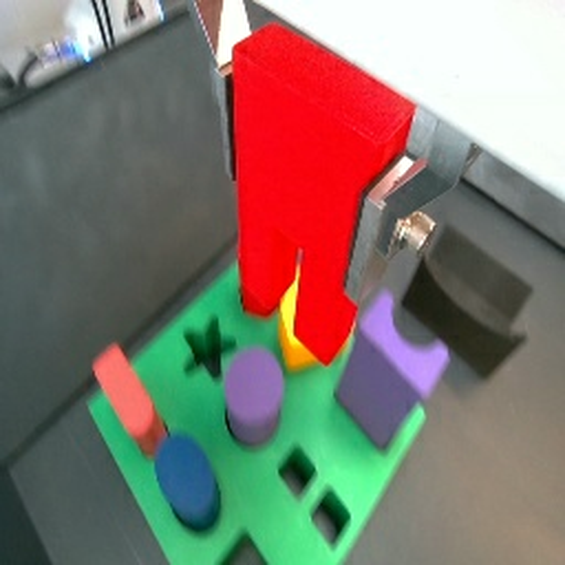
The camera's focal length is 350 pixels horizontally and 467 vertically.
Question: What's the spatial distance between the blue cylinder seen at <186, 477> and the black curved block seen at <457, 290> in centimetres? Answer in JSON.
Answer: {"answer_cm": 38.1}

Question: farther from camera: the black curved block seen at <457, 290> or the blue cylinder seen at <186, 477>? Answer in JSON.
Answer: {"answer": "black curved block"}

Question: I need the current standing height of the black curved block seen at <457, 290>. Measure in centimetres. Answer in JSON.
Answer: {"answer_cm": 6.5}

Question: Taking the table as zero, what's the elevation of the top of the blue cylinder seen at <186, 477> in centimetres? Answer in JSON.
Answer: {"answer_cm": 10.0}

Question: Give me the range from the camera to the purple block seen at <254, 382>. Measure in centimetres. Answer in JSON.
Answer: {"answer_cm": 28.7}

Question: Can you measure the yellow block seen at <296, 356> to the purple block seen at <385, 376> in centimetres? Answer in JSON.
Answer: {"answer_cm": 8.7}

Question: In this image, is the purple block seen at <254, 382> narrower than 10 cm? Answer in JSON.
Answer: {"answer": true}

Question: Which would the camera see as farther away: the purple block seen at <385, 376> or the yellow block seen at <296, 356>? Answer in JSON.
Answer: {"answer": "yellow block"}

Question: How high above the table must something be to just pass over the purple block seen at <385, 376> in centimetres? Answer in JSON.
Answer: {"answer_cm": 15.0}

